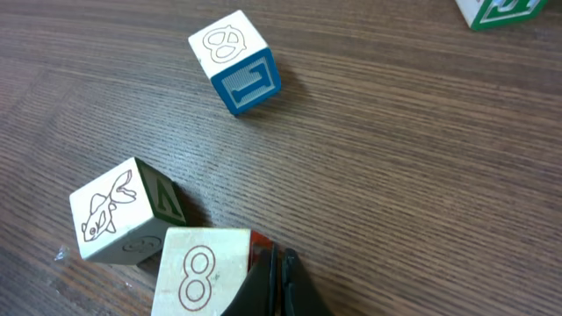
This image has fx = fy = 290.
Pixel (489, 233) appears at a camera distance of 10 cm.
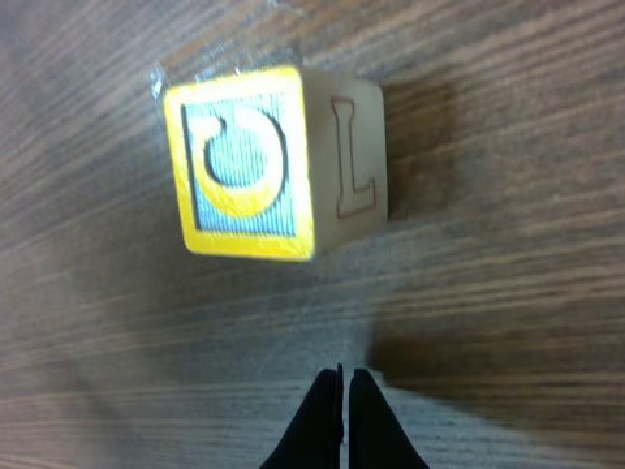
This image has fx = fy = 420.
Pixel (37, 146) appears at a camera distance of 16 cm.
